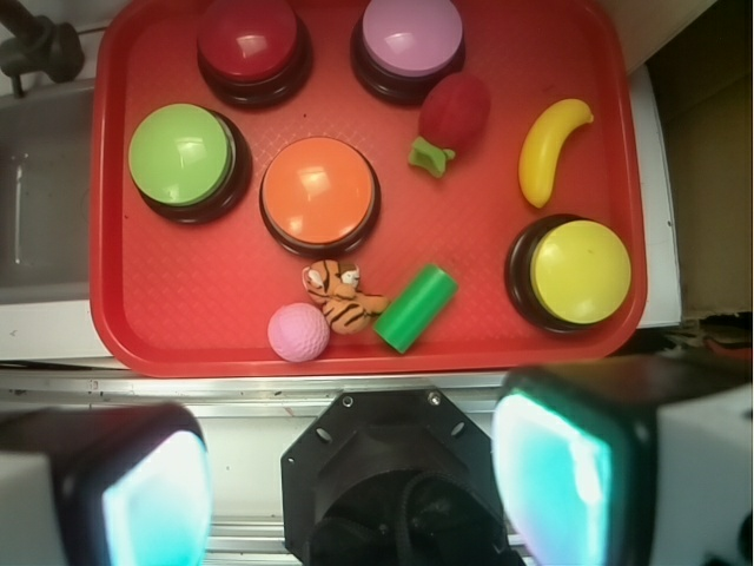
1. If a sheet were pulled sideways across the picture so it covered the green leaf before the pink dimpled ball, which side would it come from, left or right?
right
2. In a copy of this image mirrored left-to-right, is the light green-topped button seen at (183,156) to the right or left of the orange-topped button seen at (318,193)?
right
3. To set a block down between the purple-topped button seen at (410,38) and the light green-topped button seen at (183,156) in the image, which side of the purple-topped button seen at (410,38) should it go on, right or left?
left
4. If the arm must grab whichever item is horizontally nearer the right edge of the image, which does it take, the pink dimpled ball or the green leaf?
the green leaf
